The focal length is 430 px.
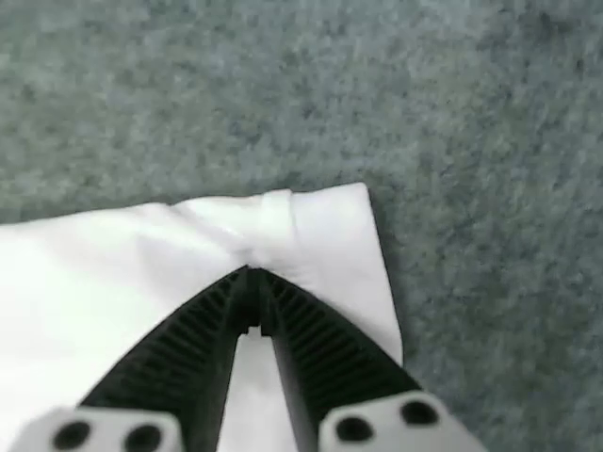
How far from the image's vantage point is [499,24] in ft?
0.341

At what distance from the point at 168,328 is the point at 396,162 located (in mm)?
71

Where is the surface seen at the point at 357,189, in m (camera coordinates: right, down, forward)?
(0.016, -0.008, 0.114)

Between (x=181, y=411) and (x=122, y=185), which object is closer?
(x=181, y=411)

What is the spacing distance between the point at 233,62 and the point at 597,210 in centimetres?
10.4

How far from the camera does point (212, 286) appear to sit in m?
0.114

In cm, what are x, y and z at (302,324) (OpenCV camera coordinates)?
(0.2, 2.5, 10.4)

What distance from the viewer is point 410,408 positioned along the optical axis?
7.9cm

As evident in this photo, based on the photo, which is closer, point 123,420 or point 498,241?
point 123,420

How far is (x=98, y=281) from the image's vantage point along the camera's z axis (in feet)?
0.381

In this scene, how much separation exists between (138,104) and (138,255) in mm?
40

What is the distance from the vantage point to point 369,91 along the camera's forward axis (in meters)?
0.108

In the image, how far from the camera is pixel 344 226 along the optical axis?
0.113 m

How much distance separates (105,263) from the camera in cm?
11.5

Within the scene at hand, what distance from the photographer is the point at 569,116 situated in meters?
0.109

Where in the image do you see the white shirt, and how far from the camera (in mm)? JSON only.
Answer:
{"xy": [114, 273], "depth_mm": 115}

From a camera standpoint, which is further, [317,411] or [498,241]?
[498,241]

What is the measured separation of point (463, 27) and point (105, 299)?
0.116m
